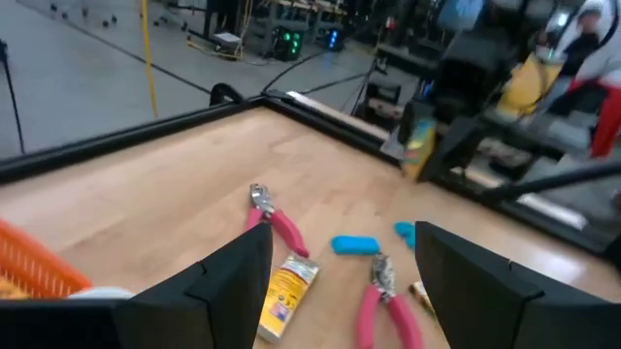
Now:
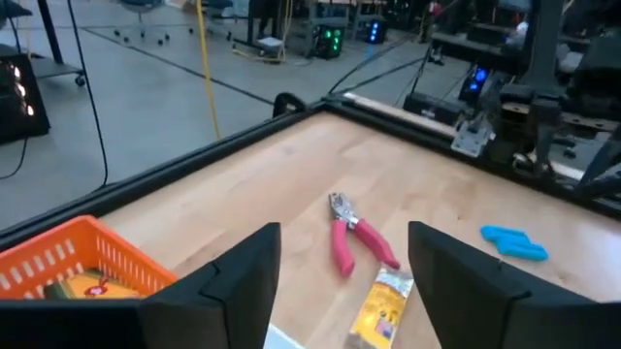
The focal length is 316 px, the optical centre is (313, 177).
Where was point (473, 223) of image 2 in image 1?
[388, 219]
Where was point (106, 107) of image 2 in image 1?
[32, 86]
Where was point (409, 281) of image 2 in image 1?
[314, 269]
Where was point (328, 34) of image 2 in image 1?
[287, 36]
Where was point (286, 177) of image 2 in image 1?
[209, 166]
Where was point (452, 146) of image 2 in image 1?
[381, 148]
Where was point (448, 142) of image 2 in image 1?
[378, 145]
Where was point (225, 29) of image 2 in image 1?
[181, 19]
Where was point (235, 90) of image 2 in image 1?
[185, 83]
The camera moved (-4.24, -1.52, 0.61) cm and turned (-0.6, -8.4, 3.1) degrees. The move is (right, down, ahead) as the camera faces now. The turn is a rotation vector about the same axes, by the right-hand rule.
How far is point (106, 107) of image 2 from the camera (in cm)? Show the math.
Match in image 1: (32, 86)
Lens distortion: small
Without the rotation = (32, 86) rotated by (0.6, 8.4, -3.1) degrees = (101, 105)
Parallax in x = 101 - 106 = -5 px, too small to triangulate
Depth: about 244.4 cm
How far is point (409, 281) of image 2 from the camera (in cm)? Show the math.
Match in image 1: (314, 269)
Lens distortion: small
Without the rotation = (314, 269) rotated by (0.6, 8.4, -3.1) degrees = (366, 265)
Parallax in x = 366 - 409 = -43 px
Pixels from centre = 366 - 313 = 53 px
Depth = (focal length * move right - pixels from centre * move ahead) / parallax = (316 * (-4.24) - 53 * 0.61) / (-43) = (-1339.84 - 32.33) / (-43) = -1372.17 / (-43) = 31.9 cm
